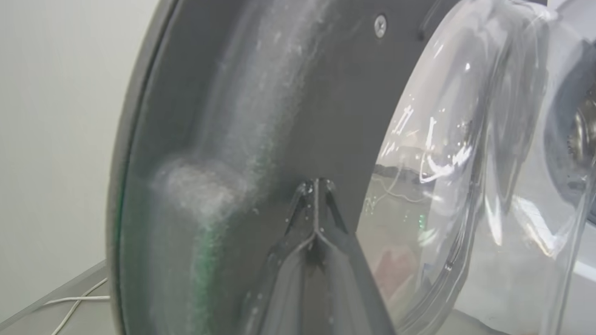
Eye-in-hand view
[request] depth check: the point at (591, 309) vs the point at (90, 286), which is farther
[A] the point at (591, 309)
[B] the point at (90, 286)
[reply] [B]
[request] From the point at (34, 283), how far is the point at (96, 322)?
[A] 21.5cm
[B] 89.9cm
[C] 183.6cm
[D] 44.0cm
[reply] [A]
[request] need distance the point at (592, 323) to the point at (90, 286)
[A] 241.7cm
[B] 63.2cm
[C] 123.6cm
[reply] [C]
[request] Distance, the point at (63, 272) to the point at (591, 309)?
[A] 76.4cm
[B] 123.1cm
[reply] [B]
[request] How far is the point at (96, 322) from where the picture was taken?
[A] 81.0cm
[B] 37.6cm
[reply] [A]
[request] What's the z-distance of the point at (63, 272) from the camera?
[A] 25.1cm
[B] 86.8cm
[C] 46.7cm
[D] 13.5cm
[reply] [B]
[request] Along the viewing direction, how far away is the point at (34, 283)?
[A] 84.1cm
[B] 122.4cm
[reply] [A]
